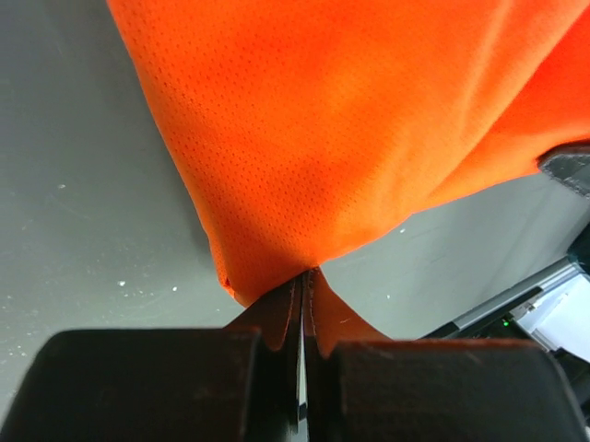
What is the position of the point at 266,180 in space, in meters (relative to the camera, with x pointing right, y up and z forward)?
(-0.010, 0.012, 0.106)

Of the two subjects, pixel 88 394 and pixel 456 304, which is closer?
pixel 88 394

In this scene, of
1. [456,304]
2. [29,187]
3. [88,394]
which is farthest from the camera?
[456,304]

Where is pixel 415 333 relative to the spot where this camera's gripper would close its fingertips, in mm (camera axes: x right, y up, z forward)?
(115, -93, 210)

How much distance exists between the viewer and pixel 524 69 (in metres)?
0.119

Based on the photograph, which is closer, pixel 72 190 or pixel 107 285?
pixel 72 190

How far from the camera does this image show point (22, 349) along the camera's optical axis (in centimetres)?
12.5

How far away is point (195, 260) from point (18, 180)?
6.4cm

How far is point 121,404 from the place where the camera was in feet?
0.099

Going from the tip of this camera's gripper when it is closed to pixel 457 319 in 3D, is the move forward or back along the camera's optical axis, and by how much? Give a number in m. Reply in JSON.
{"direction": "forward", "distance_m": 0.253}

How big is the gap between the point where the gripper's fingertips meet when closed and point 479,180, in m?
0.088

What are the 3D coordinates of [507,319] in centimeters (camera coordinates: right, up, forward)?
(27.7, -13.1, 47.6)

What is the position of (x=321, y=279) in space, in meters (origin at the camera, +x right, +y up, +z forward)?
(0.007, -0.019, 0.118)

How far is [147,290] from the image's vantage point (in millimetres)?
139

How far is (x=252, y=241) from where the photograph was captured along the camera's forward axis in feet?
0.372

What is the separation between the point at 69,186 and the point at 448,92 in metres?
0.116

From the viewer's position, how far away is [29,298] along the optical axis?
114mm

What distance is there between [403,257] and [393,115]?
5.53 inches

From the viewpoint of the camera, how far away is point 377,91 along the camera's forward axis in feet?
0.349

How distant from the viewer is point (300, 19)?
0.091 meters

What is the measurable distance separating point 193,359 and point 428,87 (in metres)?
0.107

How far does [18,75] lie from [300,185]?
0.073 m

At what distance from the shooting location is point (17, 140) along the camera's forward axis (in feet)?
0.280

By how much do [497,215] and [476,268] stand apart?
7.4cm

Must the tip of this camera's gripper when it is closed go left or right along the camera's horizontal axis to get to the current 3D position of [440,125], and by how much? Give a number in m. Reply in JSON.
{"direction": "right", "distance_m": 0.046}

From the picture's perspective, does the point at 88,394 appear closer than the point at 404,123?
Yes

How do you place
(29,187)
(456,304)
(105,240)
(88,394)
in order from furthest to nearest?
(456,304)
(105,240)
(29,187)
(88,394)
